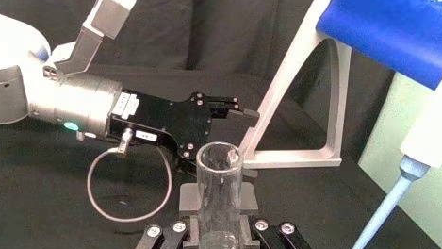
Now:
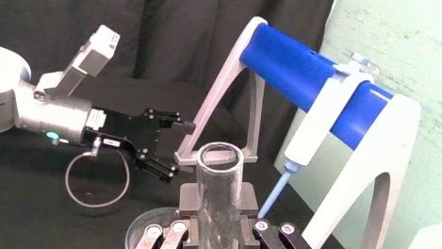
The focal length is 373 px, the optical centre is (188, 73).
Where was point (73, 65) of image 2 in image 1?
[84, 25]
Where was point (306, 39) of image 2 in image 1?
hidden
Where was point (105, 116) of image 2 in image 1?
[138, 101]
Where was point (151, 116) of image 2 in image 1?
[199, 102]
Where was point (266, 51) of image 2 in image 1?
[355, 10]
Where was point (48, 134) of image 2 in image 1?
[66, 125]
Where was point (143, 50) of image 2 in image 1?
[197, 36]
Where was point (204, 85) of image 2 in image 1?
[268, 76]
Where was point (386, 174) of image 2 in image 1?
out of view
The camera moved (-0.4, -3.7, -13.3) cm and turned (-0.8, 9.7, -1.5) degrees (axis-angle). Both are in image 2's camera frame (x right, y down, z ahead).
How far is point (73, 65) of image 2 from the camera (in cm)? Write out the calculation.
Same point in image 1: (84, 25)
Lens distortion: small
With the camera's turn undone = (84, 25) rotated by (0.8, -9.7, 1.5) degrees = (13, 13)
Parallax in x = 13 - 73 = -60 px
Pixels from centre = 13 - 188 = -175 px
Depth = (focal length * move right - pixels from centre * move ahead) / parallax = (373 * (-0.4) - (-175) * (-13.3)) / (-60) = (-149.2 - 2327.5) / (-60) = -2476.7 / (-60) = 41.3 cm
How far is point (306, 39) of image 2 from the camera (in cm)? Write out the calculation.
Same point in image 1: hidden, so can't triangulate
Depth: about 102.6 cm
